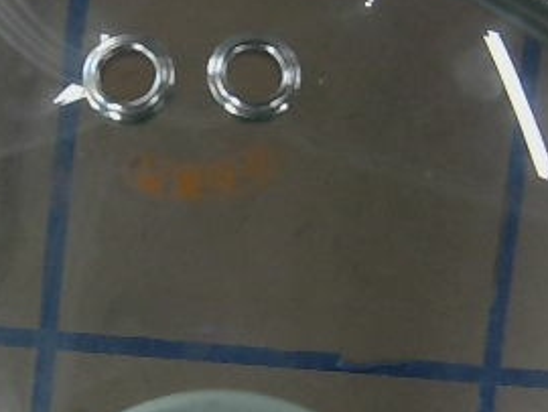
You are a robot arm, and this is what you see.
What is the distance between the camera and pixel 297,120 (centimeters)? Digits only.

24.9

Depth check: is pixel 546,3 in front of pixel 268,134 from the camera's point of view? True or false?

true

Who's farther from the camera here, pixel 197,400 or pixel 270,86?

pixel 270,86

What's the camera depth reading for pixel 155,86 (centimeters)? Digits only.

23.3

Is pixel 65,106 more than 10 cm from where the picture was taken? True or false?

true

